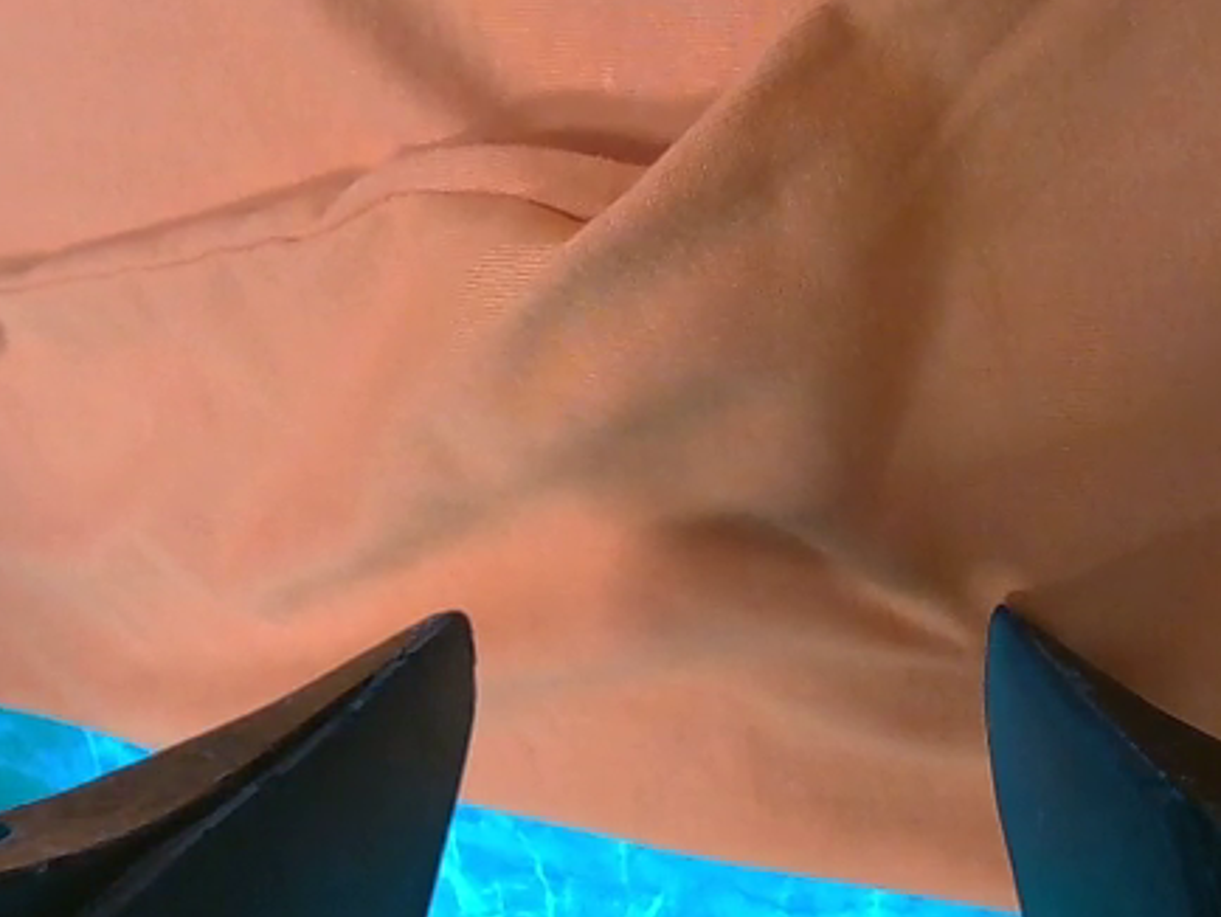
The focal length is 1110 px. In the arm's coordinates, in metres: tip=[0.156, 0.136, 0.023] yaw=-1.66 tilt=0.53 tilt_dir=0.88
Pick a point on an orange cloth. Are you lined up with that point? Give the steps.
Orange cloth: pixel (716, 265)
Spot straight below the gripper: (759, 601)
Error right in the image ≈ -0.005 m
Error up in the image ≈ 0.049 m
Image right, in the arm's axes = (cos(yaw), sin(yaw)) = (cos(-1.66), sin(-1.66)) = (-0.089, -0.996)
Image up, in the arm's axes = (-sin(yaw), cos(yaw)) = (0.996, -0.089)
Move = error right × image right + error up × image up = -0.005 × (-0.089, -0.996) + 0.049 × (0.996, -0.089) = (0.049, 0.001) m
New position = tip + move = (0.156, 0.136) + (0.049, 0.001) = (0.205, 0.137) m
Distance to move = √(0.049² + 0.001²) = 0.049 m
Lined up (within 0.02 m)? 0.049 ≥ 0.02, so no
